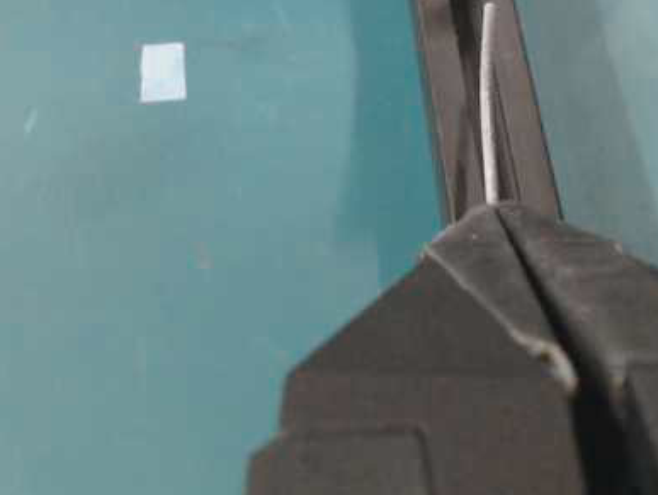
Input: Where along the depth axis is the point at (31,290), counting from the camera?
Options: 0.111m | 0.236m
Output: 0.236m
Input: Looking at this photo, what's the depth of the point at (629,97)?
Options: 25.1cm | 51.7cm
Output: 25.1cm
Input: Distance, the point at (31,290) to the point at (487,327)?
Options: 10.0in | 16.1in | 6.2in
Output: 6.2in
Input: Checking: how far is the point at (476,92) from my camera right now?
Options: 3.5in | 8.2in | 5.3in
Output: 8.2in
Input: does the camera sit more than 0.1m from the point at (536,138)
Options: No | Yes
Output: Yes
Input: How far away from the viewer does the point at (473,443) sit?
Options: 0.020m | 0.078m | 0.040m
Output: 0.078m
